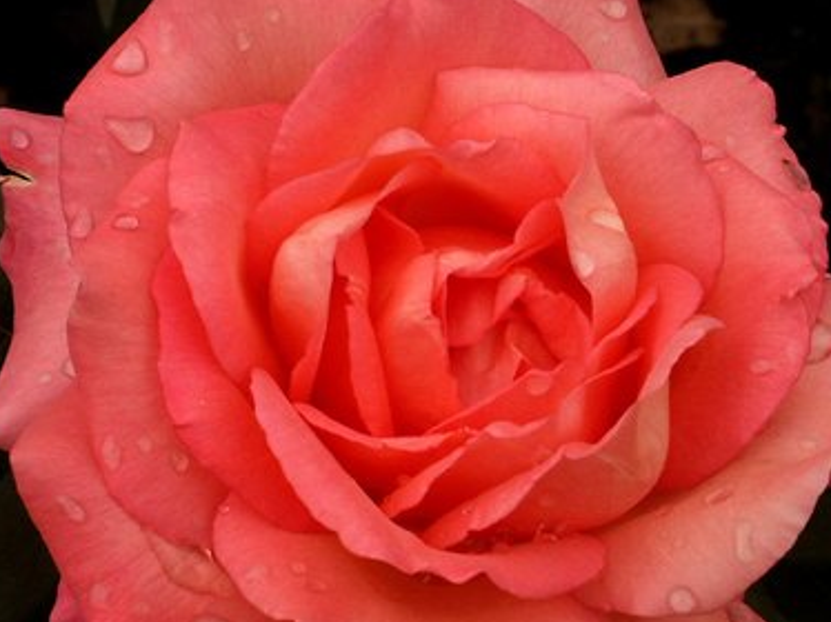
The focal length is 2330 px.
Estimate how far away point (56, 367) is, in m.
0.257
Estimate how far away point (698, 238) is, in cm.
25.5
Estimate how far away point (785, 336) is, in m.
0.251
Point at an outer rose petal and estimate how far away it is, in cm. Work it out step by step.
Position in the image: (32, 274)
Edges: (5, 447), (32, 118)
Size in the image = √((32 - 5)² + (447 - 118)²) = 330 px
Physical size ≈ 3.7 cm
Distance from the camera = focal length × physical size / size in the image = 2330 × 3.7 / 330 = 26.1 cm
